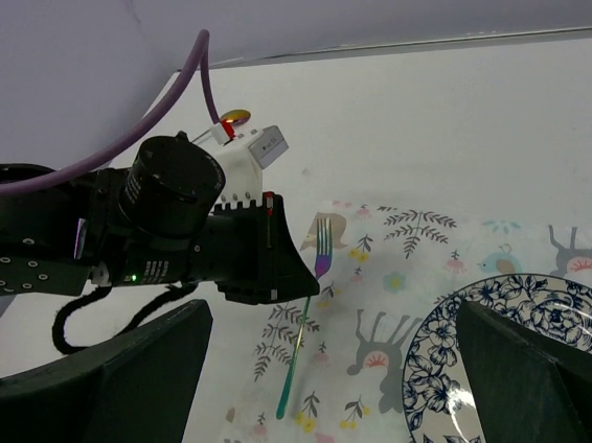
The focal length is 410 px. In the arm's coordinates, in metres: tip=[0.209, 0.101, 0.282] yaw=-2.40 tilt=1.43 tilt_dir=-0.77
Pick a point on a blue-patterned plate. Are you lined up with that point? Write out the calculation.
Blue-patterned plate: at (561, 308)
Going straight down, the gripper lands at: (444, 425)
Error right in the picture ≈ 0.120 m
Error up in the picture ≈ 0.094 m
Picture right, in the arm's axes = (cos(yaw), sin(yaw)) = (cos(-2.40), sin(-2.40)) = (-0.737, -0.675)
Picture up, in the arm's axes = (-sin(yaw), cos(yaw)) = (0.675, -0.737)
Move = error right × picture right + error up × picture up = 0.120 × (-0.737, -0.675) + 0.094 × (0.675, -0.737) = (-0.025, -0.150) m
New position = tip + move = (0.209, 0.101) + (-0.025, -0.150) = (0.184, -0.049) m
Distance to move = √((-0.025)² + (-0.150)²) = 0.152 m
Lined up (within 0.02 m)? 0.152 ≥ 0.02, so no
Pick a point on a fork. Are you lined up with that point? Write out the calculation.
Fork: at (324, 225)
Going straight down, the gripper lands at: (444, 425)
Error right in the picture ≈ -0.123 m
Error up in the picture ≈ 0.255 m
Picture right, in the arm's axes = (cos(yaw), sin(yaw)) = (cos(-2.40), sin(-2.40)) = (-0.737, -0.675)
Picture up, in the arm's axes = (-sin(yaw), cos(yaw)) = (0.675, -0.737)
Move = error right × picture right + error up × picture up = -0.123 × (-0.737, -0.675) + 0.255 × (0.675, -0.737) = (0.263, -0.105) m
New position = tip + move = (0.209, 0.101) + (0.263, -0.105) = (0.472, -0.004) m
Distance to move = √(0.263² + (-0.105)²) = 0.283 m
Lined up (within 0.02 m)? 0.283 ≥ 0.02, so no
